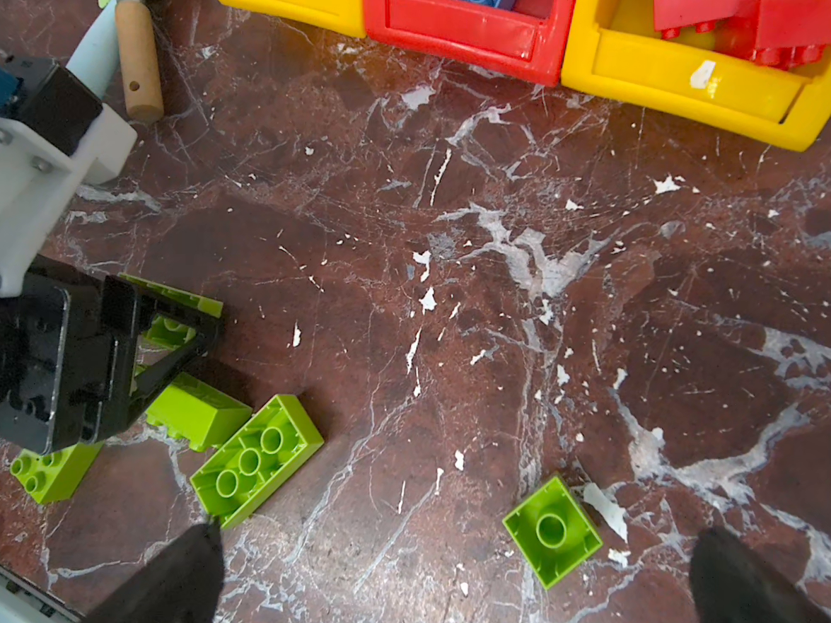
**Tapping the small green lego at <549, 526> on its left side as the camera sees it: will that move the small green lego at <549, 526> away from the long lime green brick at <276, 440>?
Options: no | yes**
yes

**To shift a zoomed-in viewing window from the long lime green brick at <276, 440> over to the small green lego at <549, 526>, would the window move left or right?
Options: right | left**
right

